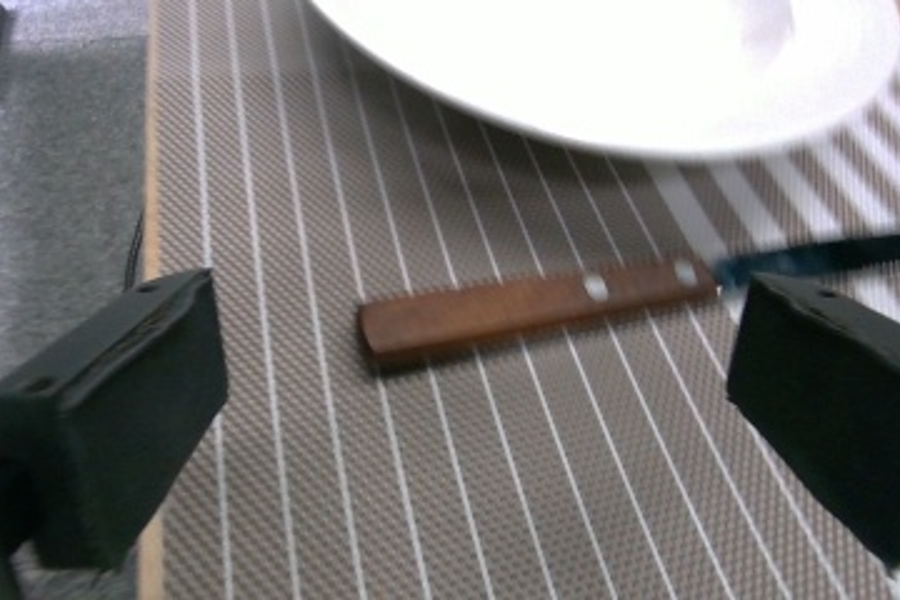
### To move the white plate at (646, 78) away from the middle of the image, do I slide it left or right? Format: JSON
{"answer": "right"}

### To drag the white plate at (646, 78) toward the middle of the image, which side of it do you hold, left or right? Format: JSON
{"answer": "left"}

